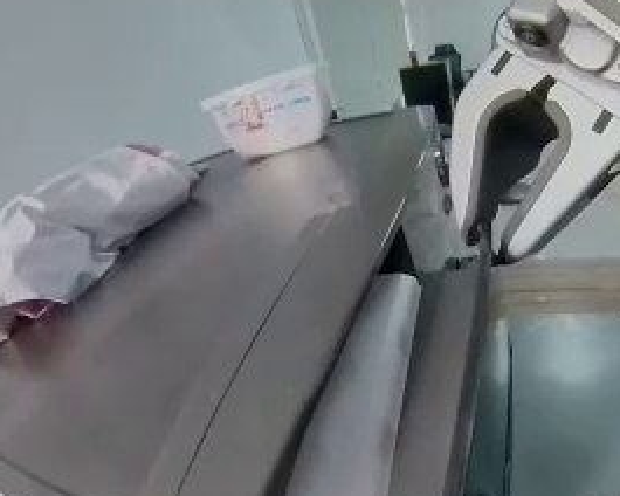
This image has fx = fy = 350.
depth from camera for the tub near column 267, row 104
47.6 centimeters

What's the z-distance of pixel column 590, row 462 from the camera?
62.1 centimeters

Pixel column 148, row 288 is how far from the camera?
27.8 centimeters

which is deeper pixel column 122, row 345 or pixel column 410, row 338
pixel column 122, row 345

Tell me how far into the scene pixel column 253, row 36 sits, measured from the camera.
167.5 centimeters

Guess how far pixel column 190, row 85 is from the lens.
132.5 centimeters

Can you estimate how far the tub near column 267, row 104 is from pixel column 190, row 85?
101.3 centimeters

